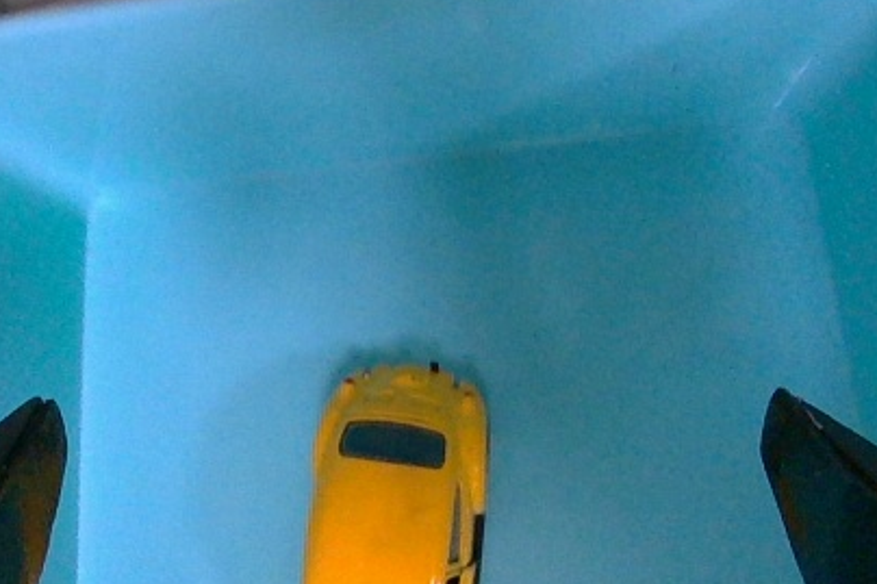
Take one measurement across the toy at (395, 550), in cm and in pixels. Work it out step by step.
True span ≈ 4.4 cm
Endpoints: (307, 543), (480, 557)
Span in the image = √((480 - 307)² + (557 - 543)²) = 174 px
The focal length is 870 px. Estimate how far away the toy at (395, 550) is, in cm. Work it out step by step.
Depth = focal length × true span / span in the image = 870 × 4.4 / 174 = 22.0 cm
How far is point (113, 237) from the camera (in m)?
0.288
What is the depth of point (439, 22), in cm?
18.7
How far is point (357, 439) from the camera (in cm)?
22.1
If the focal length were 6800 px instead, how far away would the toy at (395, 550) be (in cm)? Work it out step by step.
Depth = focal length × true span / span in the image = 6800 × 4.4 / 174 = 172.0 cm
